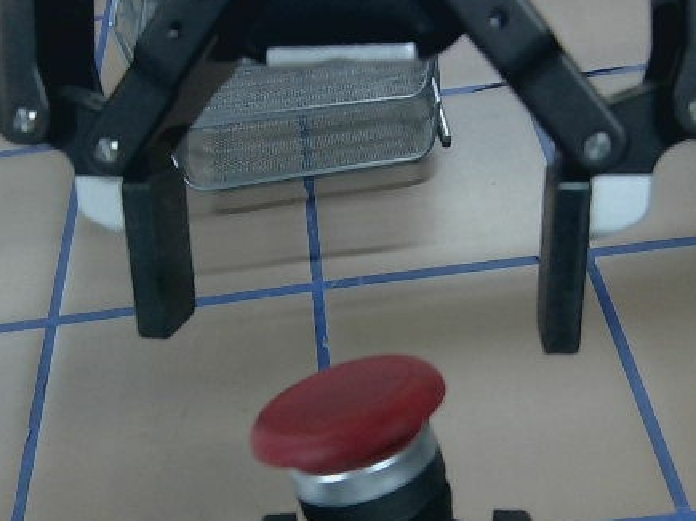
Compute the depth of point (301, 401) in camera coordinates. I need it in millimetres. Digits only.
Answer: 168
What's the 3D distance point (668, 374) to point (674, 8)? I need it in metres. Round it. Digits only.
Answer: 0.45
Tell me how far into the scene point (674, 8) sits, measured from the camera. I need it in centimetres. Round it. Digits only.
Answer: 14
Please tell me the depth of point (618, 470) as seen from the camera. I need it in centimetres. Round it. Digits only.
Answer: 50
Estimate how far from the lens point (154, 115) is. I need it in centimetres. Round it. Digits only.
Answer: 16
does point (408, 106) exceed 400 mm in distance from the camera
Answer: Yes
